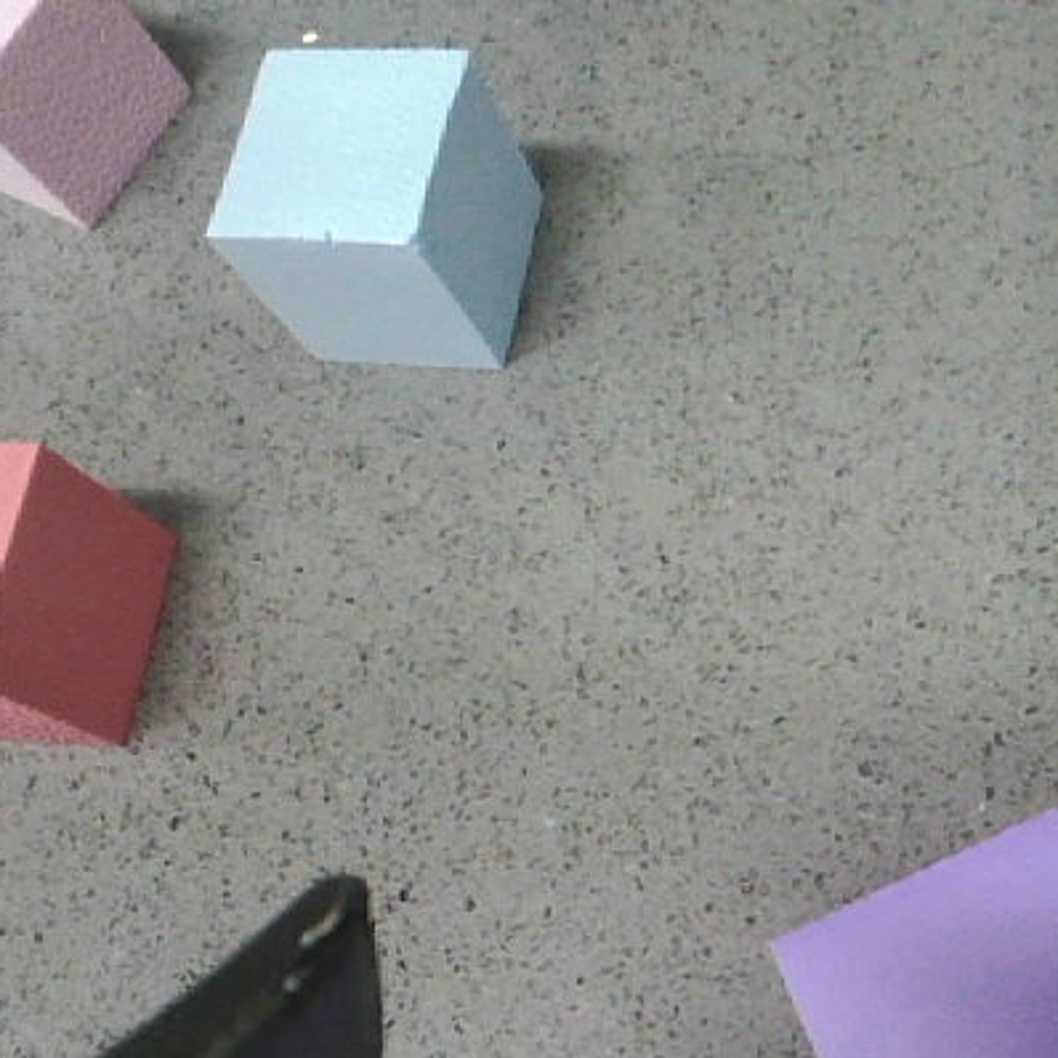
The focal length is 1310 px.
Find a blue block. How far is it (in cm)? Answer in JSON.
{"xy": [376, 211], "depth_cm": 32.4}
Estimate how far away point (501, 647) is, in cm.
34.8
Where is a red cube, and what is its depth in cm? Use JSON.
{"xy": [22, 572], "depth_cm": 31.9}
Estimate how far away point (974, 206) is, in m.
0.368
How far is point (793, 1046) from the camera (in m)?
0.299
